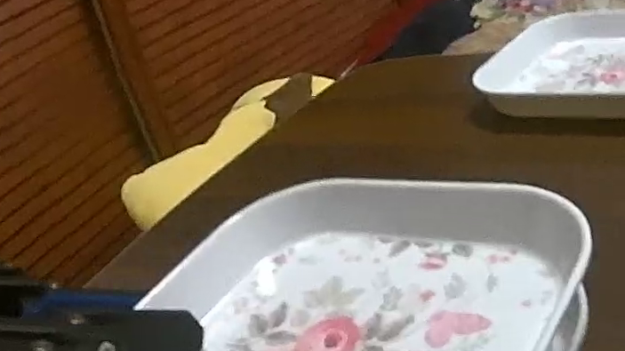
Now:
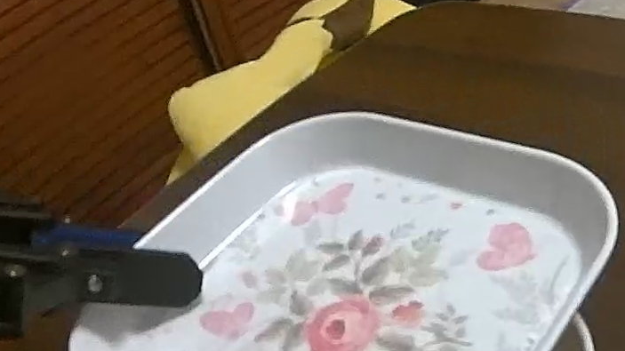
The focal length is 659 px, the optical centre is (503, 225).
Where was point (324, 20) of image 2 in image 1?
[266, 101]
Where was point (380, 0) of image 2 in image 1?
[316, 80]
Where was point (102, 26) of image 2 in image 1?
[48, 131]
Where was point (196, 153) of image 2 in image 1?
[155, 233]
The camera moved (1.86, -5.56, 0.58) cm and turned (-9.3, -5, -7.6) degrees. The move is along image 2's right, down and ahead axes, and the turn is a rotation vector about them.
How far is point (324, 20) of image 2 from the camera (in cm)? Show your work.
In image 1: (266, 101)
Lens distortion: too large to triangulate
Depth by eye ≈ 65.3 cm
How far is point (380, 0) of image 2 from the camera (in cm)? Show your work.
In image 1: (316, 80)
Lens distortion: too large to triangulate
Depth by eye ≈ 71.2 cm
